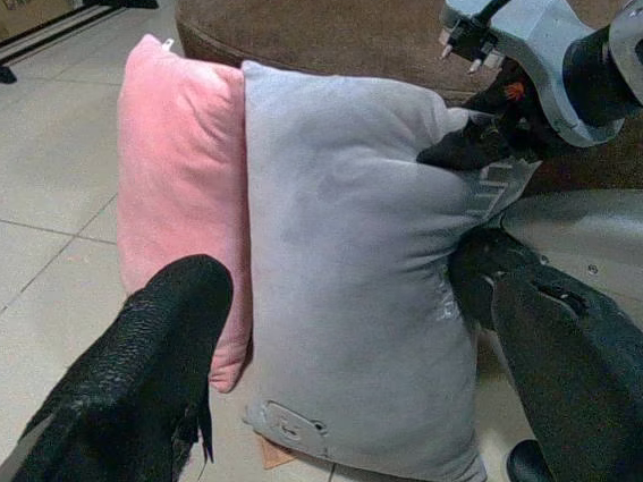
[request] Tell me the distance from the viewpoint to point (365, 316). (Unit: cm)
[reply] About 40.4 cm
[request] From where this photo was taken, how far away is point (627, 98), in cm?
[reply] About 23.4 cm
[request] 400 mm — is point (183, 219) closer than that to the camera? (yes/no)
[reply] No
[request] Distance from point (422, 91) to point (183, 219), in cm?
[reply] About 29.3 cm
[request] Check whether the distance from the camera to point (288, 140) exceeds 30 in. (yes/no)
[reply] No
